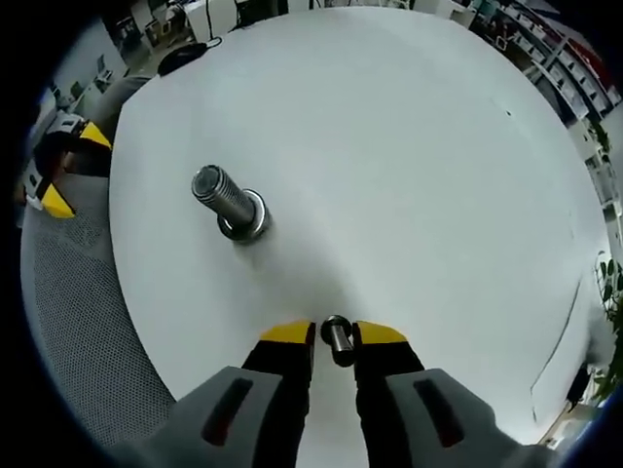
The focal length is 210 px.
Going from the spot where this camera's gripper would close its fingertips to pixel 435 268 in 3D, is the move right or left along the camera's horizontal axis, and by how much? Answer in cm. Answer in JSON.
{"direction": "right", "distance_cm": 7.6}

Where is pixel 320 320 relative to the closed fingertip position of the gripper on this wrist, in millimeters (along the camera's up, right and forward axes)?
(-6, -14, 6)

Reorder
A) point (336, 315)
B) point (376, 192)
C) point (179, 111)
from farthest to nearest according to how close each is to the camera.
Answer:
point (179, 111) > point (376, 192) > point (336, 315)

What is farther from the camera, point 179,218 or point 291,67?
point 291,67

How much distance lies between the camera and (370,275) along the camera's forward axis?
0.464ft

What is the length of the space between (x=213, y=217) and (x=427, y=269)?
0.174 m

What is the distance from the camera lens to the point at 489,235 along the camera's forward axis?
15.0cm

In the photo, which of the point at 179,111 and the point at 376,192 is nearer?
the point at 376,192

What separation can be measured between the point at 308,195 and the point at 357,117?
0.314 feet

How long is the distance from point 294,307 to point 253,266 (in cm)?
4.1

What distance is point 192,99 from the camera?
0.186 meters

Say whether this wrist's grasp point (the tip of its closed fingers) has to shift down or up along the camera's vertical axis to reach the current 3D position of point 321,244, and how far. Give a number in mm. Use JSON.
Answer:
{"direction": "up", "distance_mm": 47}

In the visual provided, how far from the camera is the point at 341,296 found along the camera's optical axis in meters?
0.138

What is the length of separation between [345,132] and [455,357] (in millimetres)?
223

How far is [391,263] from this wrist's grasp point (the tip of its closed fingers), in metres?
0.052

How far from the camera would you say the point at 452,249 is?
0.147 metres

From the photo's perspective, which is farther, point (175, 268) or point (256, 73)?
point (256, 73)

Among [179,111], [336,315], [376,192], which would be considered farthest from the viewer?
[179,111]

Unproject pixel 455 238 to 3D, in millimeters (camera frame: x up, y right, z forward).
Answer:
(-5, 111, 149)

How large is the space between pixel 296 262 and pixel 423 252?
0.097m

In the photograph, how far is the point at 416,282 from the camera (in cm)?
14.1

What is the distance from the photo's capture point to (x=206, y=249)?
14.3 cm

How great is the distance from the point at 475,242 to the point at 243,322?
8.01 inches

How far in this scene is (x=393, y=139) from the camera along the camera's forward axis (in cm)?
16.9

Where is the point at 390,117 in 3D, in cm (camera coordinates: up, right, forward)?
(11.5, 6.7, 17.6)

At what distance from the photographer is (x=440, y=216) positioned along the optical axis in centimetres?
15.3

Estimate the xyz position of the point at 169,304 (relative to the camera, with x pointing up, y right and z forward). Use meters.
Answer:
(-0.062, -0.133, 0.131)
